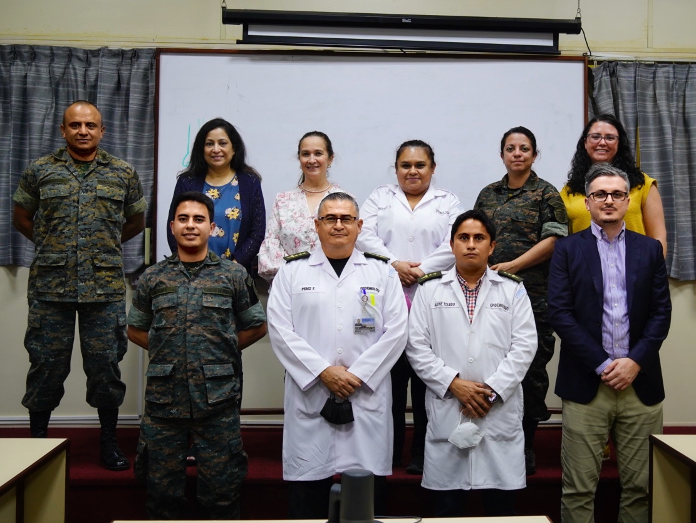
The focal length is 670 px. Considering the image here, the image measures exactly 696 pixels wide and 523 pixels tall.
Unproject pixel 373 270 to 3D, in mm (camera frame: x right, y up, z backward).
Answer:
(104, -38, -2795)

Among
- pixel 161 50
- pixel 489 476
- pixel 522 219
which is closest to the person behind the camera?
pixel 489 476

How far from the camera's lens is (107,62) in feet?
13.6

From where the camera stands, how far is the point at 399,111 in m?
4.15

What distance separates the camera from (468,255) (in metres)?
2.69

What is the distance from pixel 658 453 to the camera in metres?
2.49

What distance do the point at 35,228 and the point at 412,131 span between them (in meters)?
2.22

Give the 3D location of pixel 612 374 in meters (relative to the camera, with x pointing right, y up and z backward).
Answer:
(1.02, -0.43, -2.59)

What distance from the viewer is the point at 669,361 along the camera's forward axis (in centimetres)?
437

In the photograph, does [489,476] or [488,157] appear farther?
[488,157]

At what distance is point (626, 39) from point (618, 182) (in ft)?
7.18

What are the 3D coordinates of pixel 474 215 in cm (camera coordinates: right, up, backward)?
(52, 19, -274)

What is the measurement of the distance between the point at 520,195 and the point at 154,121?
7.36 ft

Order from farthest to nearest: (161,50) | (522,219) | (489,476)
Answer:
(161,50), (522,219), (489,476)

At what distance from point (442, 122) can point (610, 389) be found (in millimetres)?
2081

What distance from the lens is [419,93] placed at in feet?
13.6

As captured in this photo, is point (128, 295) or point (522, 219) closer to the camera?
point (522, 219)

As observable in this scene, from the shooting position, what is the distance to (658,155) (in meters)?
4.23

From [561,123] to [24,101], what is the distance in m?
3.32

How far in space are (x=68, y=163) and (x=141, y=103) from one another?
44.4 inches

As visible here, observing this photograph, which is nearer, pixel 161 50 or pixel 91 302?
pixel 91 302

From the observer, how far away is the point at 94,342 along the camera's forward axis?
10.0 ft

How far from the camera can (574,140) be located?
4160mm
